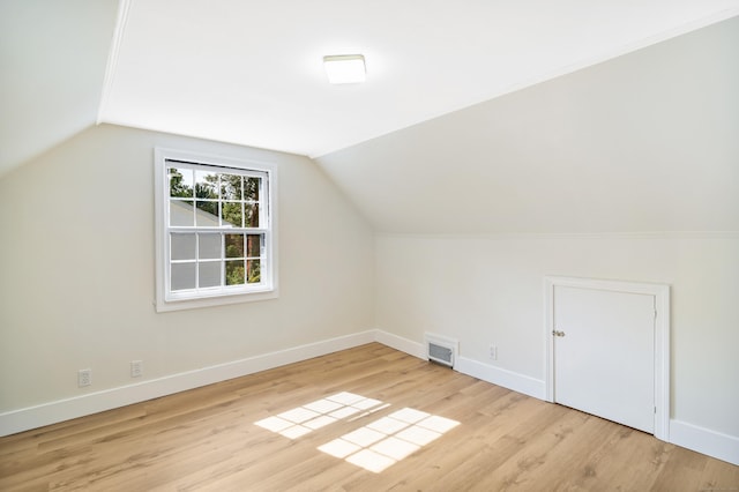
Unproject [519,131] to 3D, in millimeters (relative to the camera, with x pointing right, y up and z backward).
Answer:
(965, 741, -2371)

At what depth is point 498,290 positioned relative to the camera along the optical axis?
11.2 feet

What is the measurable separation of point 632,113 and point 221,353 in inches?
143

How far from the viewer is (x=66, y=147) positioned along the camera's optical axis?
108 inches

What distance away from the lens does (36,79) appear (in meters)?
1.47

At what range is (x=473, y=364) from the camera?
11.8ft

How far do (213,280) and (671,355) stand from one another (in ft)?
12.1

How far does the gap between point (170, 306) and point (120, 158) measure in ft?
4.21

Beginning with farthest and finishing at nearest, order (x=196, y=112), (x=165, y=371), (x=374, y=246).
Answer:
1. (x=374, y=246)
2. (x=165, y=371)
3. (x=196, y=112)

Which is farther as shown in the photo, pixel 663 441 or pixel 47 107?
pixel 663 441

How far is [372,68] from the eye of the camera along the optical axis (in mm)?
2014

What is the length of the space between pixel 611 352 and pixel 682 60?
1947mm

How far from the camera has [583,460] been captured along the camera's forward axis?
7.35 ft

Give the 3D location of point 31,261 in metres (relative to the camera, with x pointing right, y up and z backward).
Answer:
(-2.41, -0.11, -2.62)

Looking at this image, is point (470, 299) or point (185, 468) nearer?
point (185, 468)

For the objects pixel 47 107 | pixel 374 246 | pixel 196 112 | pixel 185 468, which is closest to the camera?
pixel 47 107

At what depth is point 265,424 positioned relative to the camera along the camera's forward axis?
2701 millimetres

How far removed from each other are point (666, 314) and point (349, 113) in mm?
2569

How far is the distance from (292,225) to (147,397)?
203 centimetres

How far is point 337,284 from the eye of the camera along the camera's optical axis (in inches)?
172

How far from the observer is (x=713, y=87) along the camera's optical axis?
66.4 inches

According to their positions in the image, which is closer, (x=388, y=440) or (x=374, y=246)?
(x=388, y=440)

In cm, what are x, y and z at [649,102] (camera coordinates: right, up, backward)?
(142, 73, -186)
